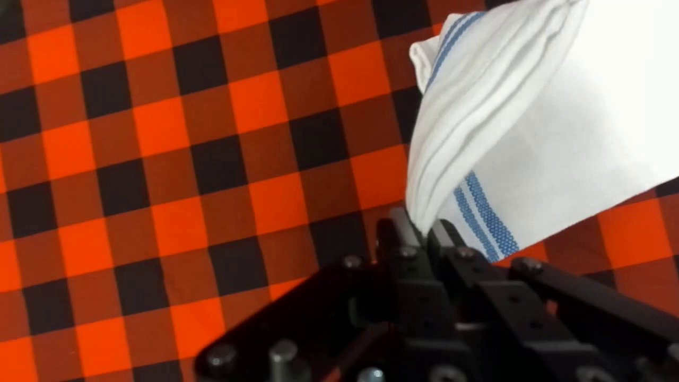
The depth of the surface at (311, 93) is 0.299 m.
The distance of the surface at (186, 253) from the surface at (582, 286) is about 0.276 m.
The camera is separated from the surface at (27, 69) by 0.325 m.
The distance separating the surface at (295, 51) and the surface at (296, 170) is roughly 0.092 m.
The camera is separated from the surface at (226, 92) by 0.306 m.
